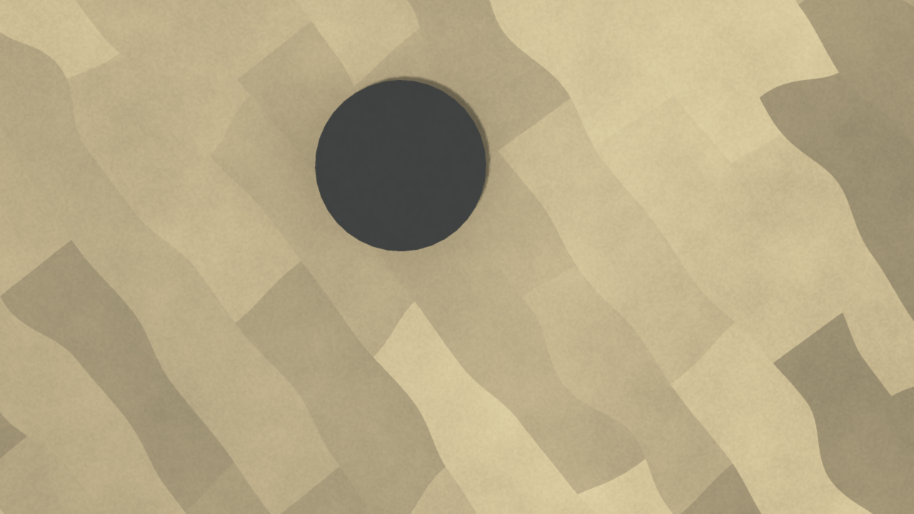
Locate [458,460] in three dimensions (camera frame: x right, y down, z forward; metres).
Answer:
(0.000, 0.049, 0.384)

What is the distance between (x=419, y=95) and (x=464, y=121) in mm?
12

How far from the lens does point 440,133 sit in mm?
361

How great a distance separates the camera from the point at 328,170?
362 millimetres

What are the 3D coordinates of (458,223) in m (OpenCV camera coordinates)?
(0.000, -0.008, 0.362)

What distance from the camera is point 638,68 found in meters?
0.378

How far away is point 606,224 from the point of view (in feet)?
1.248

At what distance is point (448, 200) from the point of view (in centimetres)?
36.2

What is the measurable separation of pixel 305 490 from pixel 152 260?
0.217 feet

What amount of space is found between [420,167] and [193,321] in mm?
69

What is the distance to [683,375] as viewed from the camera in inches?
15.08

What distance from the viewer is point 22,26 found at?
1.239 ft

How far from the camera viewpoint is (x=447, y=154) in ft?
1.186

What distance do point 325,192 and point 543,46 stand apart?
0.063m
